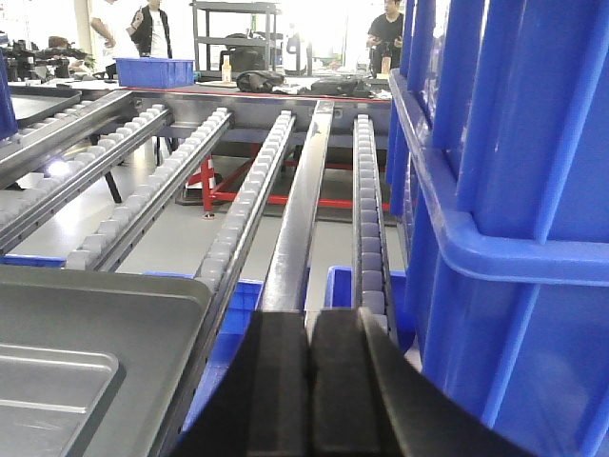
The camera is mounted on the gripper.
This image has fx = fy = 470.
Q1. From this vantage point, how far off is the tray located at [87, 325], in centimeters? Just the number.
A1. 41.1

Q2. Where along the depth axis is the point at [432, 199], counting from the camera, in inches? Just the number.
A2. 10.8

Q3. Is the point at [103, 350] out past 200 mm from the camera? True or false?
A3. true

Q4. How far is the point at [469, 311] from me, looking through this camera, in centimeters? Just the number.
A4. 25.0

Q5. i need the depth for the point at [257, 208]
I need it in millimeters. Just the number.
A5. 670

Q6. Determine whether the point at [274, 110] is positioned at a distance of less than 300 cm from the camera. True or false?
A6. true

